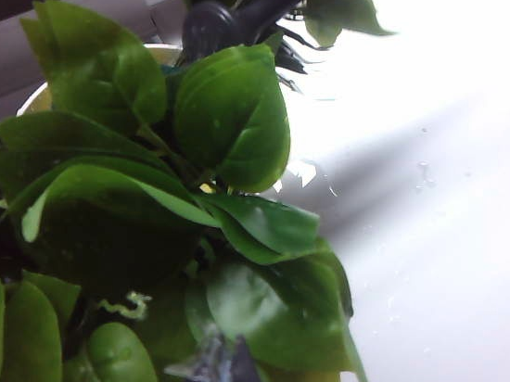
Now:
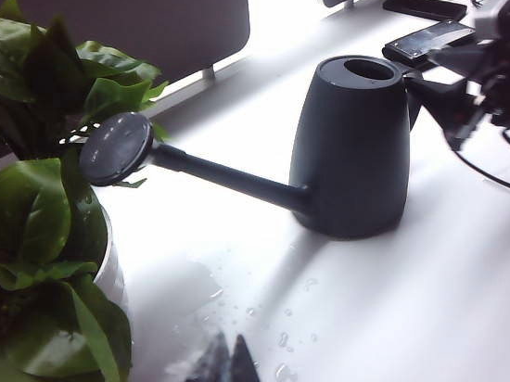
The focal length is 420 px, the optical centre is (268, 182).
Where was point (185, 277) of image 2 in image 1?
[296, 176]
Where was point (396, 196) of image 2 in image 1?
out of view
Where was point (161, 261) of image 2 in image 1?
hidden
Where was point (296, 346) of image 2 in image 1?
[411, 282]
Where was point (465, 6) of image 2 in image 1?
out of view
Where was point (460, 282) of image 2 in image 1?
out of view
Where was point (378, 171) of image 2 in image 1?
out of view
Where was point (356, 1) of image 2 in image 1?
out of view
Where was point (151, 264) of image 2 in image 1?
hidden
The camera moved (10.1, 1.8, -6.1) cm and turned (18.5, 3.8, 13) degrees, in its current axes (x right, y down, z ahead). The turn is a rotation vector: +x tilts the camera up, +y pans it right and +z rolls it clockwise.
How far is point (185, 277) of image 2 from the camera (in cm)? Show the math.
Same point in image 1: (296, 176)
Lens distortion: small
Without the rotation = (296, 176) rotated by (-18.5, -3.8, -13) degrees = (283, 311)
Shift in x = 283 − 185 = 98 px
Pixels from centre = 283 − 268 = 15 px
Depth = (focal length × move right − pixels from centre × move ahead) ÷ shift = (420 × 10.1 − 15 × (-6.1)) ÷ 98 = (4242 − (-91.5)) ÷ 98 = 4333.5 ÷ 98 = 44.2 cm
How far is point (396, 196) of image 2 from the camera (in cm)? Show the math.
Same point in image 1: out of view, so can't triangulate
Depth ≈ 45.6 cm
